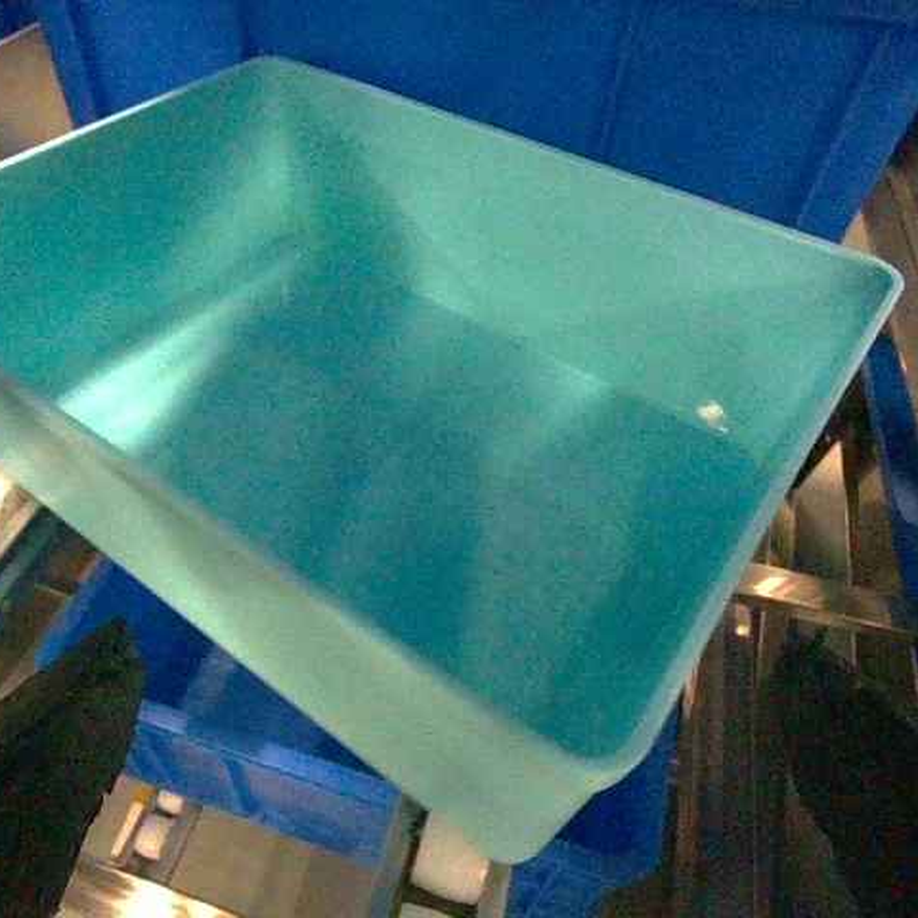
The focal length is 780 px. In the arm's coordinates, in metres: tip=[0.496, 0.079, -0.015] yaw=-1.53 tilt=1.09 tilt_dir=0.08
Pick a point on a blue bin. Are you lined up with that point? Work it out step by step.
Blue bin: pixel (764, 106)
Spot straight below the gripper: (454, 785)
Gap right in the image: about 0.152 m
Gap up in the image: about 0.306 m
Image right, in the arm's axes = (cos(yaw), sin(yaw)) = (cos(-1.53), sin(-1.53)) = (0.041, -0.999)
Image up, in the arm's axes = (-sin(yaw), cos(yaw)) = (0.999, 0.041)
Move = gap right * image right + gap up * image up = 0.152 * (0.041, -0.999) + 0.306 * (0.999, 0.041) = (0.312, -0.139) m
New position = tip + move = (0.496, 0.079) + (0.312, -0.139) = (0.808, -0.060) m
Length of the move = sqrt(0.312^2 + (-0.139)^2) = 0.342 m
Lined up (within 0.02 m)? 0.342 >= 0.02, so no
